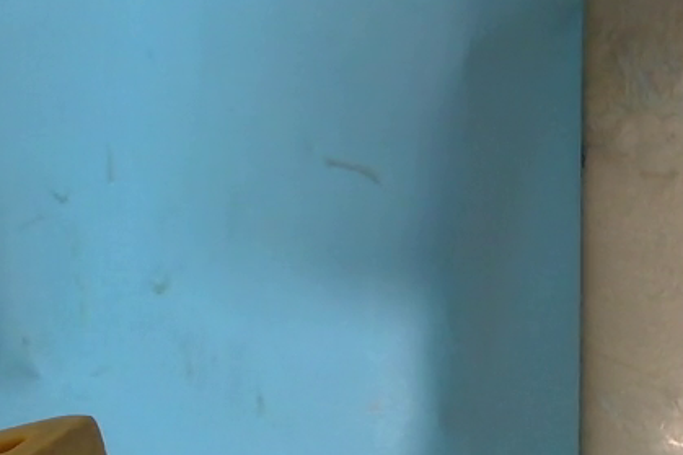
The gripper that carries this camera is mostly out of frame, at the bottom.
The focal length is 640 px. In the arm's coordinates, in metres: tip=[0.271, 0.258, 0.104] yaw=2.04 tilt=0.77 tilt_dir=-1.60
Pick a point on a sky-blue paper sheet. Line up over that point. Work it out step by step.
Sky-blue paper sheet: at (259, 229)
Spot straight below the gripper: (653, 315)
Error right in the image ~ -0.055 m
Error up in the image ~ 0.026 m
Image right, in the arm's axes = (cos(yaw), sin(yaw)) = (cos(2.04), sin(2.04)) = (-0.452, 0.892)
Image up, in the arm's axes = (-sin(yaw), cos(yaw)) = (-0.892, -0.452)
Move = error right * image right + error up * image up = -0.055 * (-0.452, 0.892) + 0.026 * (-0.892, -0.452) = (0.002, -0.061) m
New position = tip + move = (0.271, 0.258) + (0.002, -0.061) = (0.273, 0.197) m
Length of the move = sqrt(0.002**2 + (-0.061)**2) = 0.061 m
Lined up before moving (within 0.02 m)? 0.061 >= 0.02, so no
